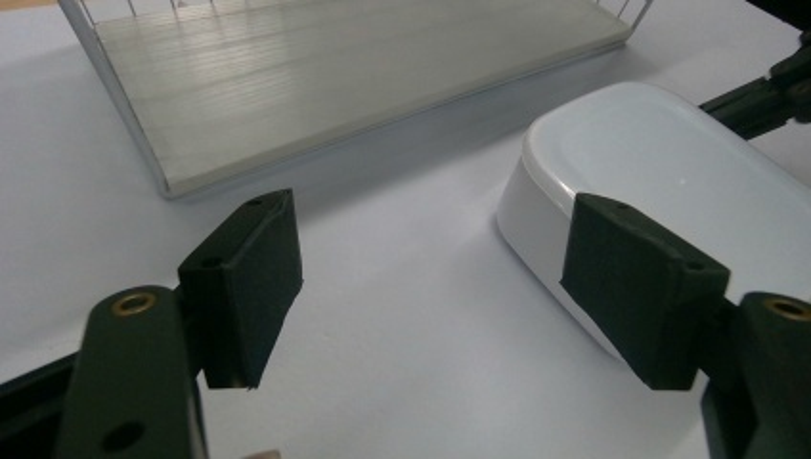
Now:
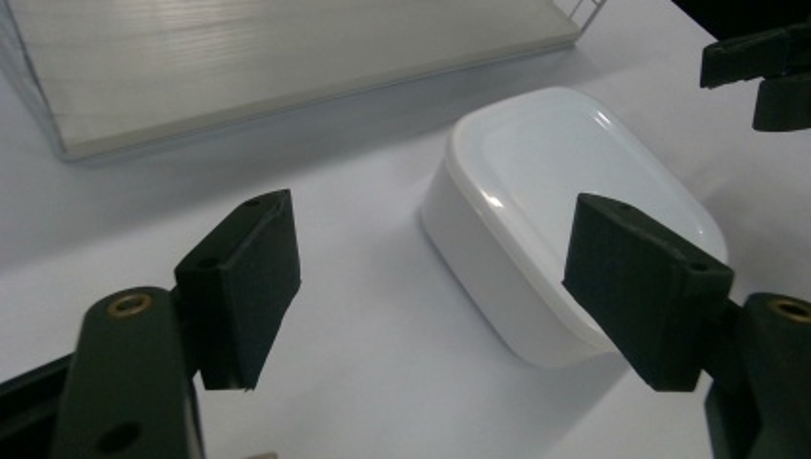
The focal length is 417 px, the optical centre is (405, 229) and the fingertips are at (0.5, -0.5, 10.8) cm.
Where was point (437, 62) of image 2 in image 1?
[492, 74]
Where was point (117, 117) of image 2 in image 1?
[209, 155]
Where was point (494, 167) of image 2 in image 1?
[574, 165]
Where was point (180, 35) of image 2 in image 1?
[254, 77]
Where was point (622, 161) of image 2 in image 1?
[709, 150]
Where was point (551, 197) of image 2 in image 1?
[638, 191]
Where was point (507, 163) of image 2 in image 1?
[588, 160]
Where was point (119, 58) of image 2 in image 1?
[205, 103]
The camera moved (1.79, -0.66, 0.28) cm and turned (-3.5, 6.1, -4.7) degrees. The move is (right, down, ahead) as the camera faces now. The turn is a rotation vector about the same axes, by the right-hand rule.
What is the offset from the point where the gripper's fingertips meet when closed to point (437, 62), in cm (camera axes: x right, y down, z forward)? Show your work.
Same point in image 1: (492, 74)
Lens distortion: small
With the camera's turn undone = (492, 74) rotated by (3.5, -6.1, 4.7) degrees = (462, 53)
Parallax in x = 462 − 437 = 25 px
Pixels from centre = 462 − 405 = 57 px
Depth = (focal length × move right − pixels from centre × move ahead) / parallax = (417 × 1.79 − 57 × 0.28) / 25 = (746.43 − 15.96) / 25 = 730.47 / 25 = 29.2 cm
Right of the camera = (x − centre x) × depth / focal length = (437 − 405) × 29.2 / 417 = 2.2 cm
Down from the camera = (y − centre y) × depth / focal length = (62 − 229) × 29.2 / 417 = -11.7 cm
Offset = (right, down, depth) − fingertips = (2.2, -11.7, 29.2) − (0.5, -0.5, 10.8) = (1.7, -11.2, 18.4) cm
Between the fingers? no
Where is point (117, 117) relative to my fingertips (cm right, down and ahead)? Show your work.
Same point in image 1: (209, 155)
Lens distortion: small
With the camera's turn undone = (209, 155) rotated by (3.5, -6.1, 4.7) degrees = (157, 104)
Parallax in x = 157 − 117 = 40 px
Pixels from centre = 157 − 405 = -248 px
Depth = (focal length × move right − pixels from centre × move ahead) / parallax = (417 × 1.79 − (-248) × 0.28) / 40 = (746.43 − (-69.44)) / 40 = 815.87 / 40 = 20.4 cm
Right of the camera ≈ -14.3 cm
Down from the camera ≈ -5.6 cm
Offset = (right, down, depth) − fingertips = (-14.3, -5.6, 20.4) − (0.5, -0.5, 10.8) = (-14.8, -5.1, 9.6) cm
Between the fingers? no
